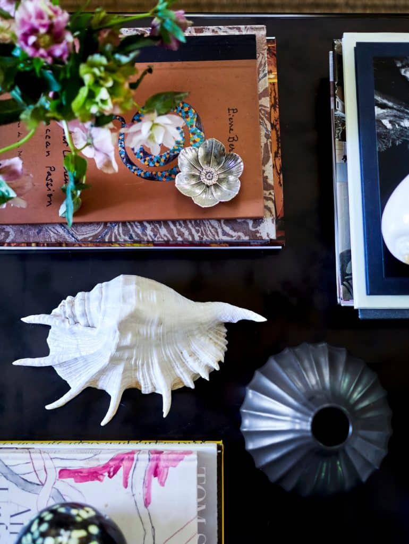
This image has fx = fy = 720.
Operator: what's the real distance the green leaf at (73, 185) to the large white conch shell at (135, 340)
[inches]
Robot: They're about 7.4in apart.
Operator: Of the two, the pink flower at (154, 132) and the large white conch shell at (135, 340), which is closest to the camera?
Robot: Going with the pink flower.
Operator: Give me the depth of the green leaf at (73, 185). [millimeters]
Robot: I'd estimate 751mm.
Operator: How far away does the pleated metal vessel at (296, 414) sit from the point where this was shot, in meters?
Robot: The depth is 0.698m.
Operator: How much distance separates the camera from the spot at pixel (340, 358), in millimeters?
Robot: It's about 737mm away.
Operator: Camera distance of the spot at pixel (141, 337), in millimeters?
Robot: Approximately 815mm.
